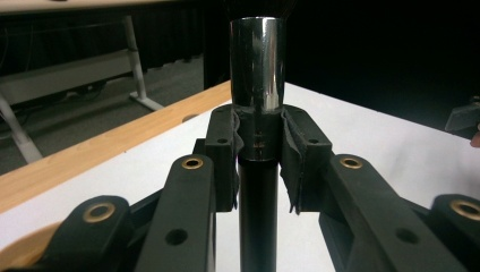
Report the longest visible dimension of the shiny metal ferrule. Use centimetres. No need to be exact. 3 centimeters.
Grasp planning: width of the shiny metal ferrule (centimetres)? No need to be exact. 2 centimeters.
